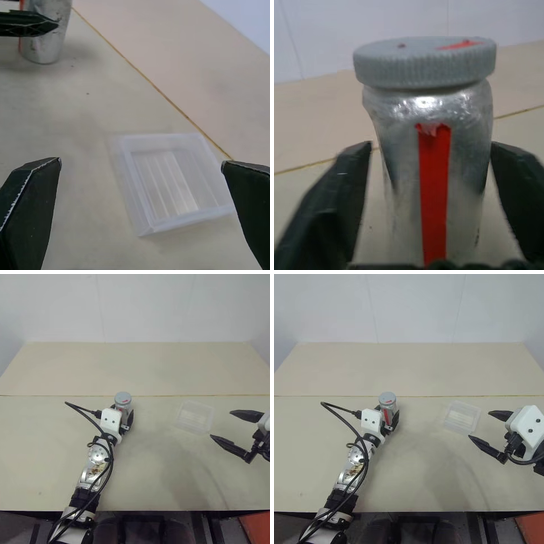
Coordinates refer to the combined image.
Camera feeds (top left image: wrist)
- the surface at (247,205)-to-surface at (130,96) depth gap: 0.262 m
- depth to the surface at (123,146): 0.291 m
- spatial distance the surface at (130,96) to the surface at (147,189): 0.136 m
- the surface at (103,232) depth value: 0.224 m
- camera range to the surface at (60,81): 0.316 m
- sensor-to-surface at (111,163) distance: 0.272 m
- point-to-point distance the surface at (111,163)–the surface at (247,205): 0.194 m
